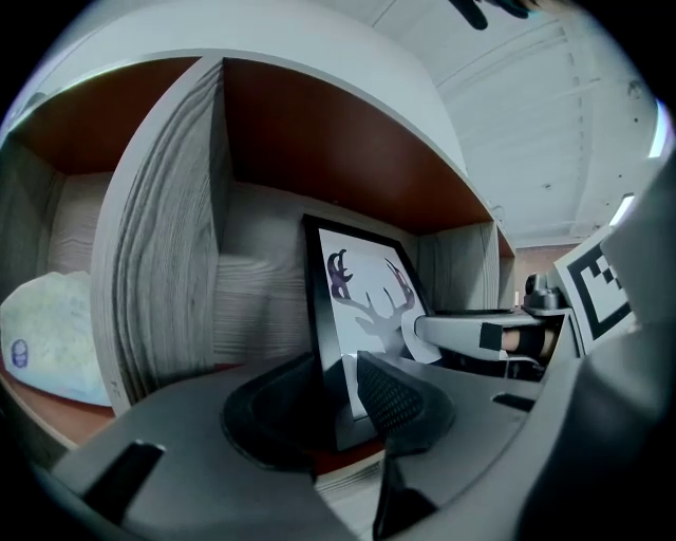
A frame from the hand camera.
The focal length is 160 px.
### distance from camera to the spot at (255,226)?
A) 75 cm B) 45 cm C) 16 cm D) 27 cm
C

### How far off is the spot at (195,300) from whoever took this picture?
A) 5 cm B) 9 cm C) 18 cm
B

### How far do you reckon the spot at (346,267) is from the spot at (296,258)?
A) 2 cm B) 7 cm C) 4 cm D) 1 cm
B

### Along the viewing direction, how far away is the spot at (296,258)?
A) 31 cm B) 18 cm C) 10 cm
B

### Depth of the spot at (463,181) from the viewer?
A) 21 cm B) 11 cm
B

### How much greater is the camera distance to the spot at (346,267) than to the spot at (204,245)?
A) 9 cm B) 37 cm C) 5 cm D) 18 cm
C

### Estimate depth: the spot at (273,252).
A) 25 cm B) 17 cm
B

